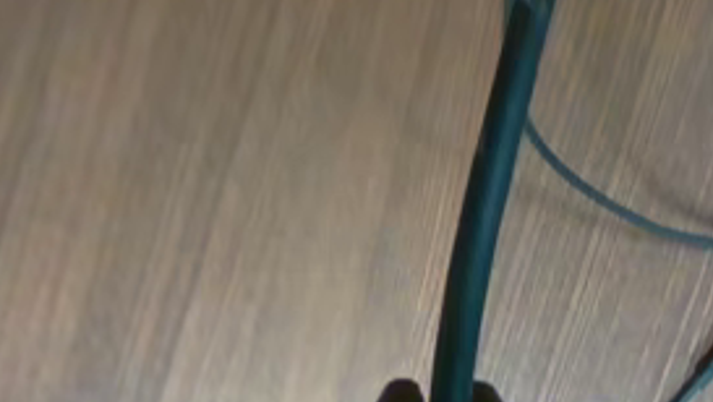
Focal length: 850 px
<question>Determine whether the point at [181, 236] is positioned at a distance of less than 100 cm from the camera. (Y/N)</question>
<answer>Y.</answer>
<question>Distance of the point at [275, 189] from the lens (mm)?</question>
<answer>Approx. 413 mm.</answer>
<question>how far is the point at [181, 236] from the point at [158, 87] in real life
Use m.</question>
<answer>Approx. 0.076 m.</answer>
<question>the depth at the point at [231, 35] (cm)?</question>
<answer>Approx. 41.9 cm.</answer>
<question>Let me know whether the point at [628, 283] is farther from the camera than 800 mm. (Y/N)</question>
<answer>N.</answer>
